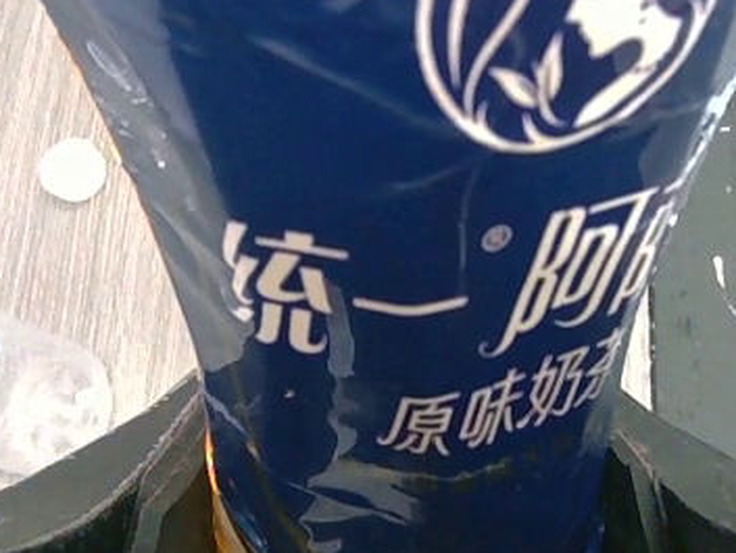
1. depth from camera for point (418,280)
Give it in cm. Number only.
5.7
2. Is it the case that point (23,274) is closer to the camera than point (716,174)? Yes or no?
No
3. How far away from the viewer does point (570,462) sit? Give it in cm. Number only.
7.9
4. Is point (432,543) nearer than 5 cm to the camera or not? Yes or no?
No
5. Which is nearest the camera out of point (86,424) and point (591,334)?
point (591,334)
